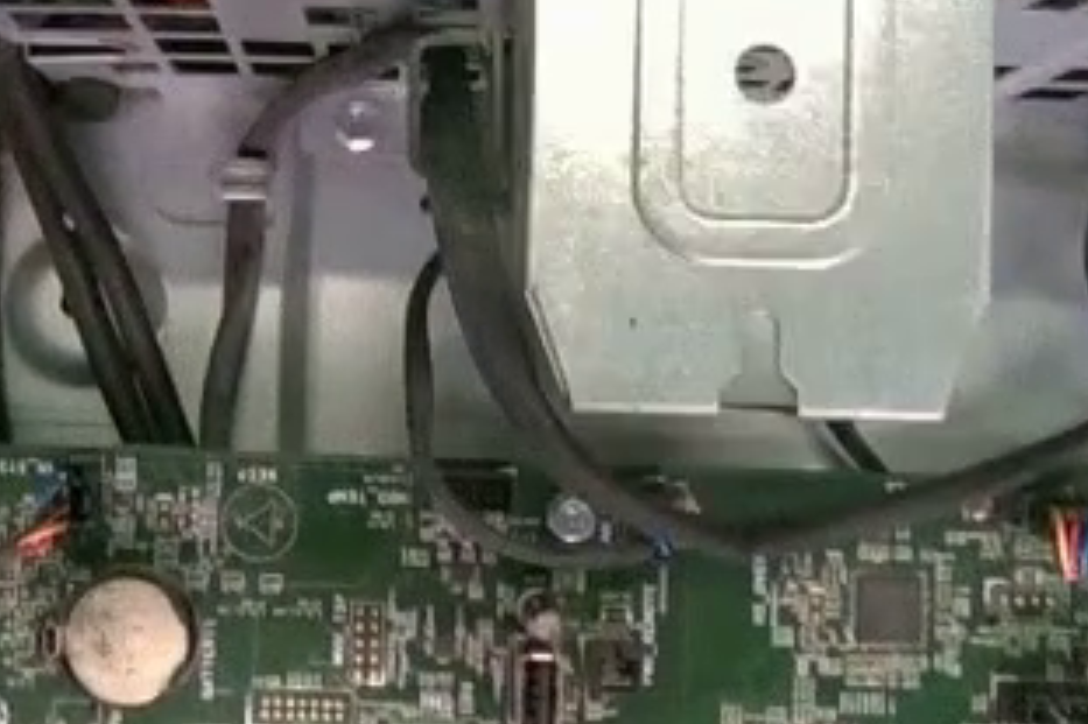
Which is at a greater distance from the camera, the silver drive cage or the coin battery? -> The coin battery
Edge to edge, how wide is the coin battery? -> 0.021 metres
